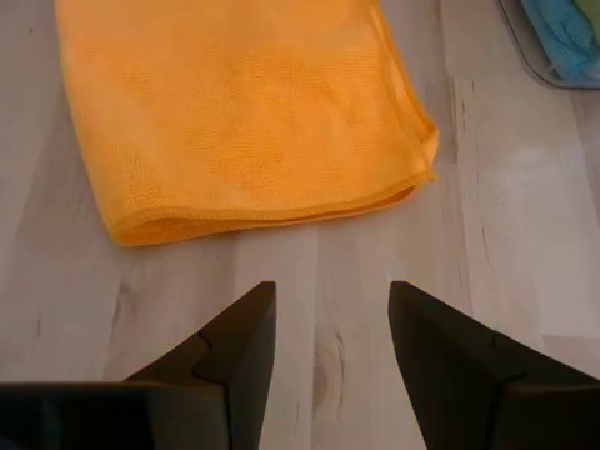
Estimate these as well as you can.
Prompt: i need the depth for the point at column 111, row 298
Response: 17.7 centimetres or so.

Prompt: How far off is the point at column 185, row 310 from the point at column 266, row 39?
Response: I'd say 16.5 centimetres.

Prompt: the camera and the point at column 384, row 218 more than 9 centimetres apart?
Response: yes

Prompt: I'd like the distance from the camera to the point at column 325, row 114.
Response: That's 23.9 centimetres.

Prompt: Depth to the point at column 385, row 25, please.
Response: Looks like 27.2 centimetres.

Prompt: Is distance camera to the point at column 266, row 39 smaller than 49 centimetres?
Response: yes

